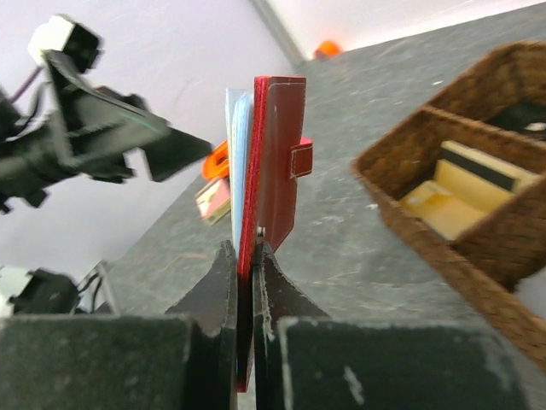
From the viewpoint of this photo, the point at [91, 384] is 30 mm away.
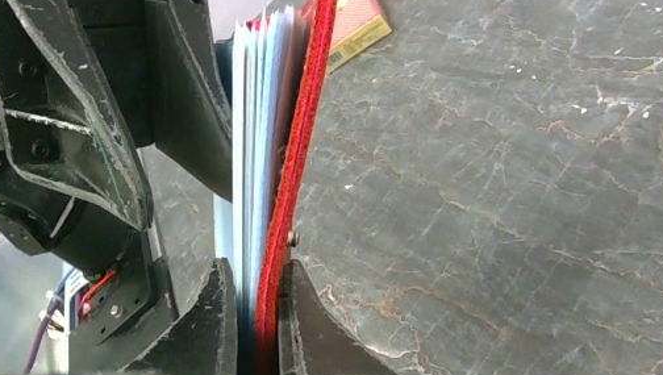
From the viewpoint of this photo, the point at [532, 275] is 284 mm away.
